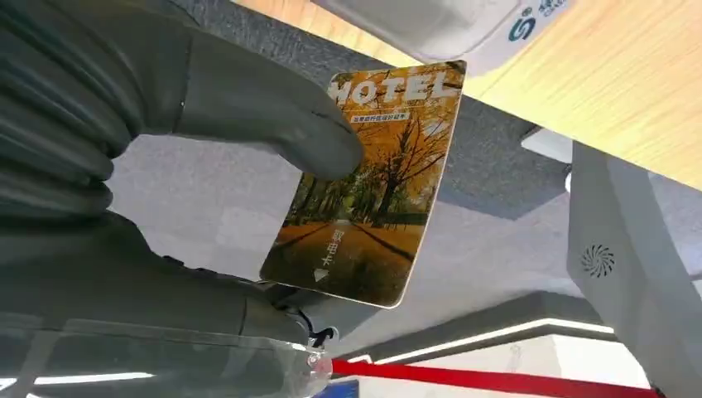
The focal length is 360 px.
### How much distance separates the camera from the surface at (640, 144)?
It's about 22.8 cm away.

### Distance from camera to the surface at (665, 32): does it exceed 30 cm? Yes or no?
no

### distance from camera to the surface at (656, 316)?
84.6 cm.

